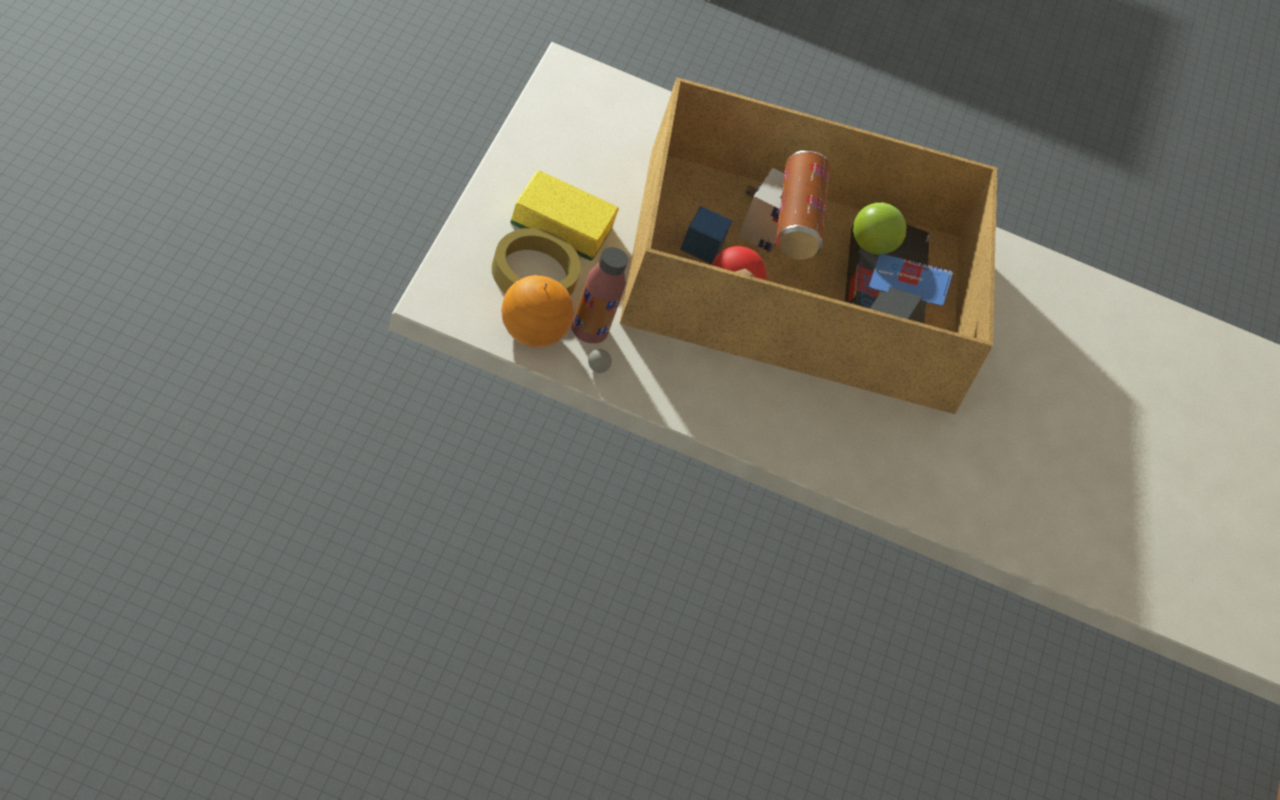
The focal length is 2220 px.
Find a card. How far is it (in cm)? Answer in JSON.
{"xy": [911, 278], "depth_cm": 253.4}
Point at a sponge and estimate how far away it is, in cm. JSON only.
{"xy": [565, 213], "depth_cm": 254.9}
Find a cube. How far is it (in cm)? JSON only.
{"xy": [706, 235], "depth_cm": 257.2}
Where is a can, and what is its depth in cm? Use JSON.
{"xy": [803, 205], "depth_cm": 252.8}
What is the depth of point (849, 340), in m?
2.480
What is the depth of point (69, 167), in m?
3.484
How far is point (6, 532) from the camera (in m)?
3.021
